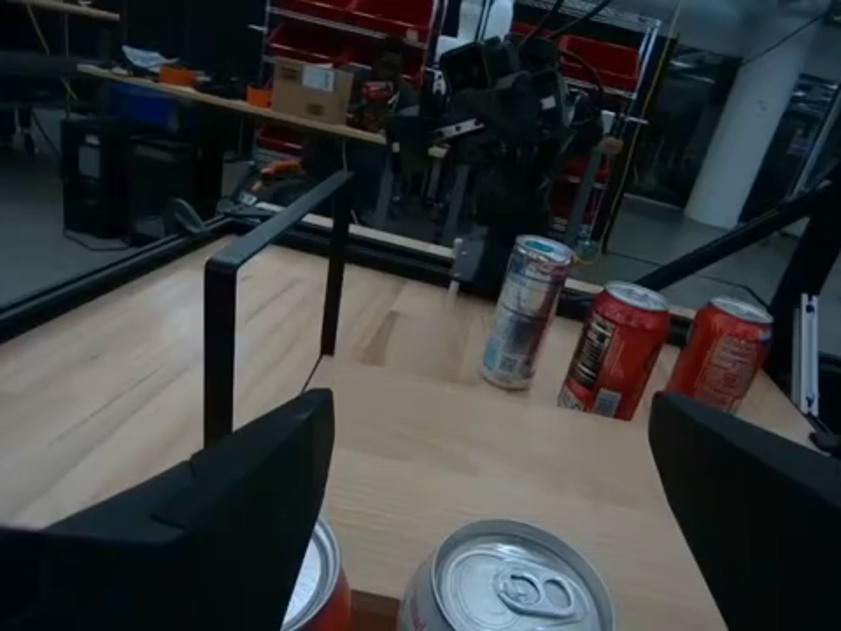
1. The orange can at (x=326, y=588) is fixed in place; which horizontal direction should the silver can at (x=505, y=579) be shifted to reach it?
Left.
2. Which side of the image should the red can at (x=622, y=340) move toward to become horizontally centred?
Left.
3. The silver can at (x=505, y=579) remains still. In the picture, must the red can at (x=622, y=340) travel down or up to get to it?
Down.
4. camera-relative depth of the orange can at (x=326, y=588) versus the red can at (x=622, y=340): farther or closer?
Closer.
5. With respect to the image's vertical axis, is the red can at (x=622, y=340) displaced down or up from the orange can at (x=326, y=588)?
Up.
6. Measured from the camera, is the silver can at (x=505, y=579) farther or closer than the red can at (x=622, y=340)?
Closer.
